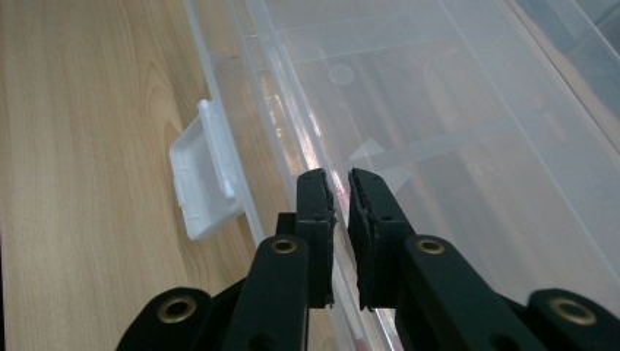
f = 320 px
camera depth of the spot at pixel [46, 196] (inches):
9.4
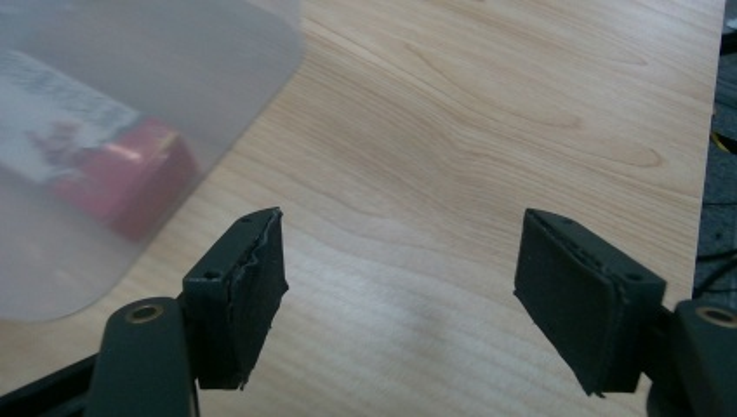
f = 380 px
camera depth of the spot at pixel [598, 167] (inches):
7.2
